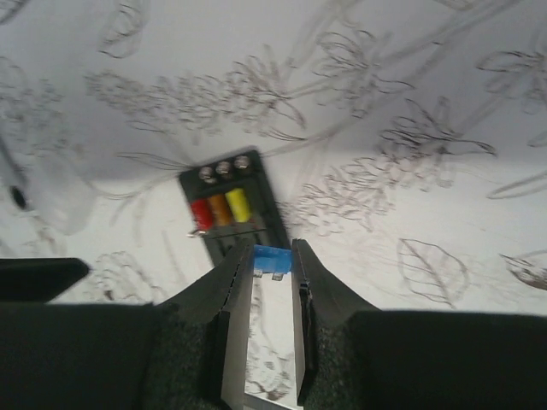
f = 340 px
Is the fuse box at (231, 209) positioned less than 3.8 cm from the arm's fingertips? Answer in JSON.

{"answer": false}

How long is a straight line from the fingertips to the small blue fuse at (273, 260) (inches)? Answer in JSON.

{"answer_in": 0.3}

